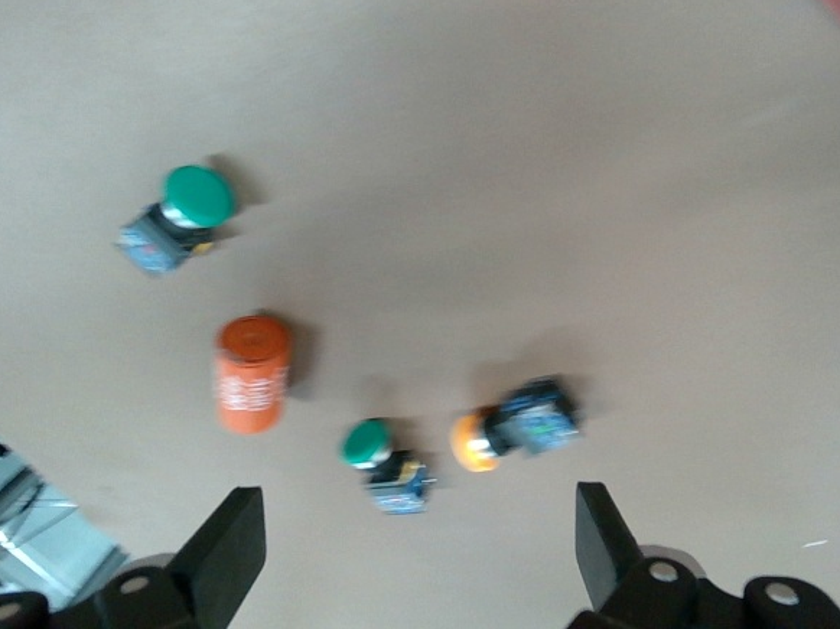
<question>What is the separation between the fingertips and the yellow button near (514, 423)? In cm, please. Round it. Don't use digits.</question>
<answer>Nineteen centimetres.</answer>
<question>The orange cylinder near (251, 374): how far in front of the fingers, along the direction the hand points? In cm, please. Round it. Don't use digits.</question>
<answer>Twenty centimetres.</answer>
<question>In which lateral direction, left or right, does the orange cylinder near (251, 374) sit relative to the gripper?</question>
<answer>Left.</answer>
